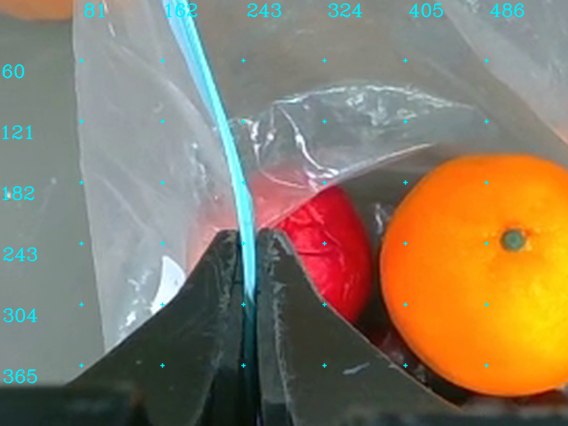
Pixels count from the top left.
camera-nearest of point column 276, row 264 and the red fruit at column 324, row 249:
point column 276, row 264
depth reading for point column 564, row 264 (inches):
9.2
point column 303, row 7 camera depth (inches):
12.8
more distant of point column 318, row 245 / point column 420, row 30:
point column 420, row 30
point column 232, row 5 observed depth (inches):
12.9
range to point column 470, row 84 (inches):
12.1
